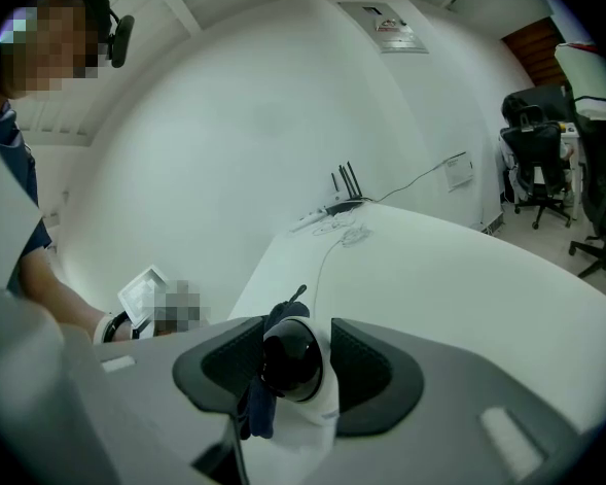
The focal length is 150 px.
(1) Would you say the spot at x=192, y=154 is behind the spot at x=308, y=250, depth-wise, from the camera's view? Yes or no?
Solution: yes
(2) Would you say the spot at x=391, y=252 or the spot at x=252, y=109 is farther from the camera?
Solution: the spot at x=252, y=109
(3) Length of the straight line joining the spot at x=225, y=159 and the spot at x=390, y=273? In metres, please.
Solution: around 1.087 metres
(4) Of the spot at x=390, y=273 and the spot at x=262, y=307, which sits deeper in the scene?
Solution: the spot at x=262, y=307
